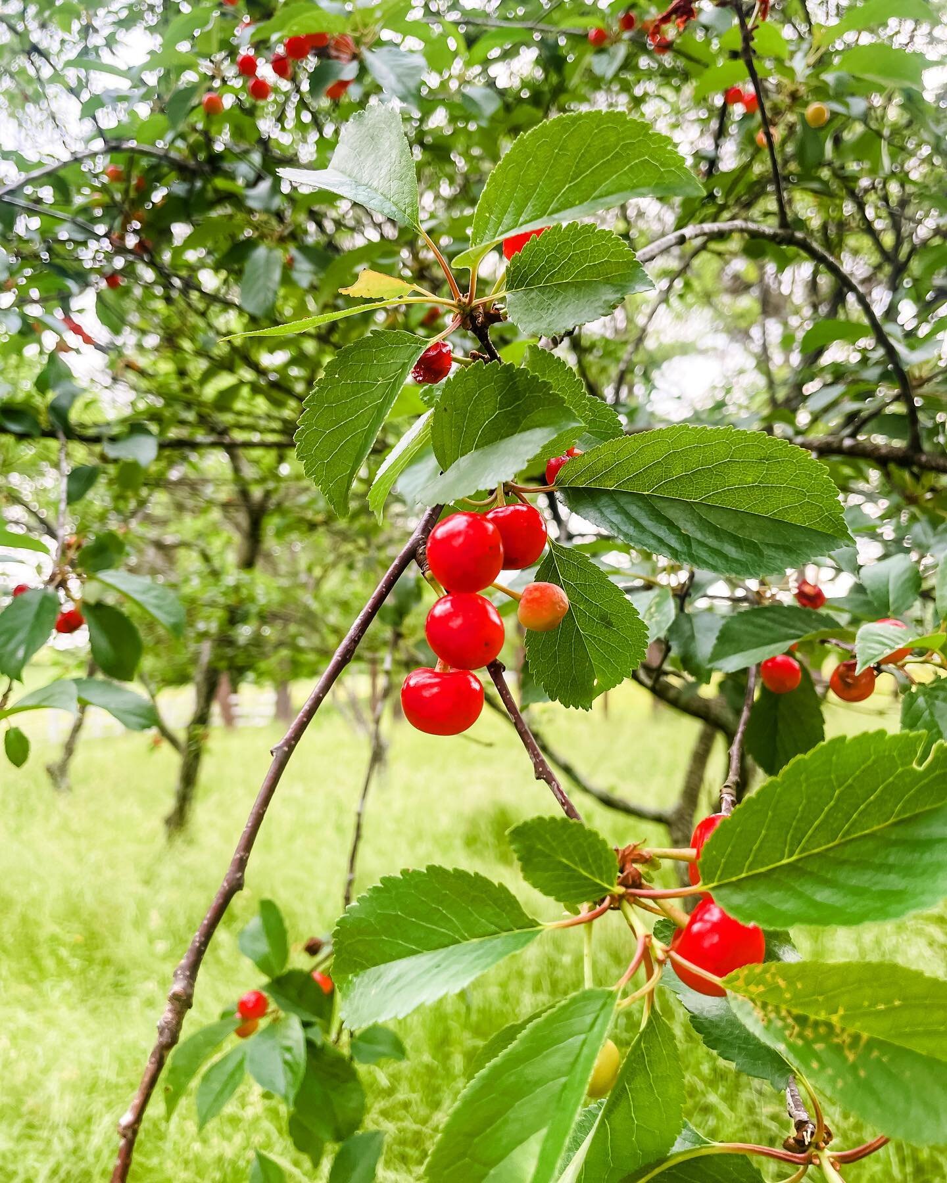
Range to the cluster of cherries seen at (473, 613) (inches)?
Approximately 7.5 in.
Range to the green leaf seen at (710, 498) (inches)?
Approximately 6.9 in.
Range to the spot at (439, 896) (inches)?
Approximately 6.3 in.
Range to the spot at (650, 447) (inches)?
Approximately 6.7 in.
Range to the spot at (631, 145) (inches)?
Approximately 6.6 in.
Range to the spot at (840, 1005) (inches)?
Approximately 5.3 in.
